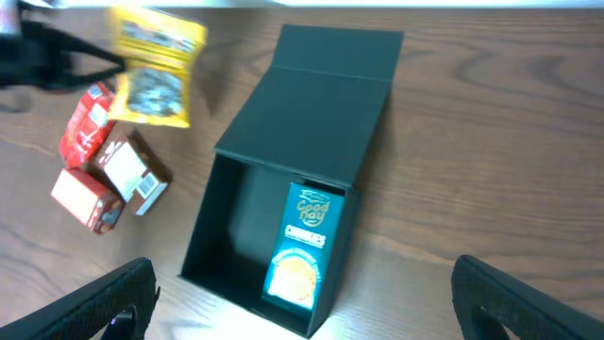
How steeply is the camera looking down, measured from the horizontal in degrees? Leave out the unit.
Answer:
68
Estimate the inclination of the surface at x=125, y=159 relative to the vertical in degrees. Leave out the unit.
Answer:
88
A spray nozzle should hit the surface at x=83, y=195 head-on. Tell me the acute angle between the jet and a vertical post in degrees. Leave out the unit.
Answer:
1
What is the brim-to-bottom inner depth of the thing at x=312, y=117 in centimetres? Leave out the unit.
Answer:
7.8
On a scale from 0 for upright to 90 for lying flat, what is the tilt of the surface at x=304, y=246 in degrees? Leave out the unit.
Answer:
89
